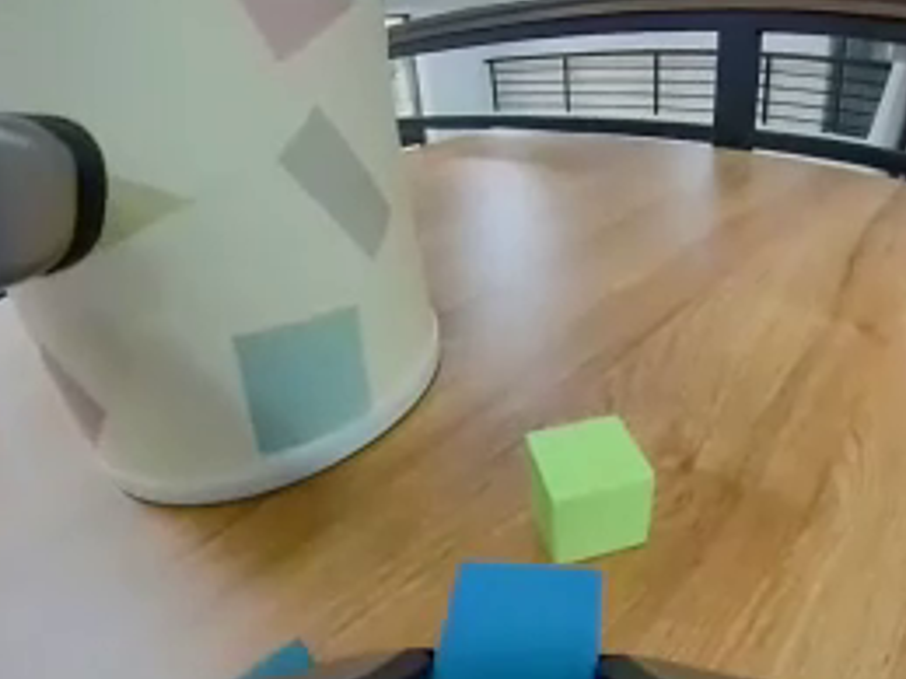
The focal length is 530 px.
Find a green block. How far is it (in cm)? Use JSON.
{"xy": [592, 488], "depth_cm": 14.0}
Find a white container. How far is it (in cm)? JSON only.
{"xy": [215, 194], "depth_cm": 13.9}
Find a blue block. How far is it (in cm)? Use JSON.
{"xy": [519, 642], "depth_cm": 9.6}
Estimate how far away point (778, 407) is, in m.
0.212
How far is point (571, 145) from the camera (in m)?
0.746
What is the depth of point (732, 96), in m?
0.727
